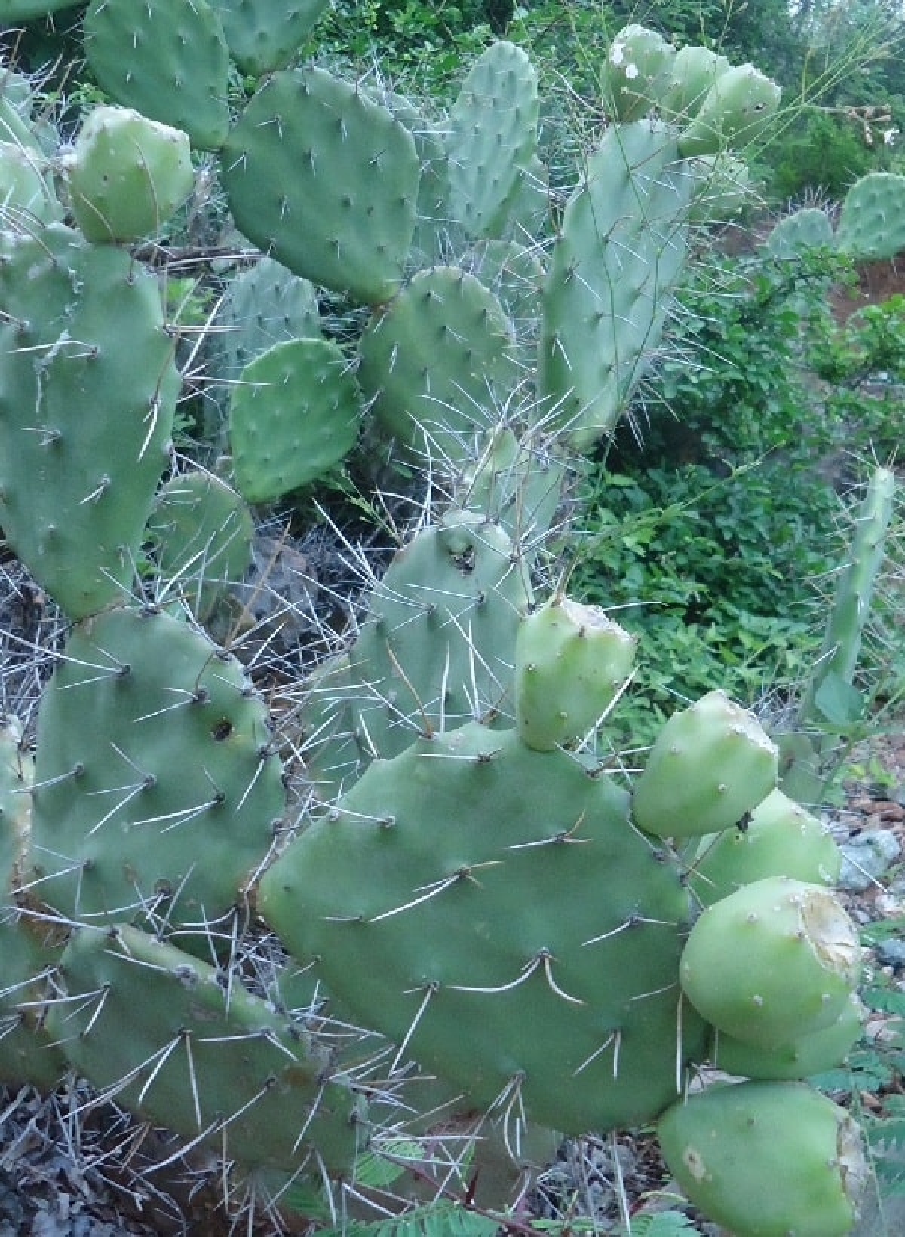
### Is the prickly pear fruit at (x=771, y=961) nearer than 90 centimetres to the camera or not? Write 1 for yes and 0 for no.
1

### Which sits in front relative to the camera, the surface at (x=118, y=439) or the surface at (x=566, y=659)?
The surface at (x=566, y=659)

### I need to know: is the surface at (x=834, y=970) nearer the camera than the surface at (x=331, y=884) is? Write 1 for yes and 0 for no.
1

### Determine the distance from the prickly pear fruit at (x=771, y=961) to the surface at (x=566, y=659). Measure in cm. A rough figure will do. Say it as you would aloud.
Thirteen centimetres

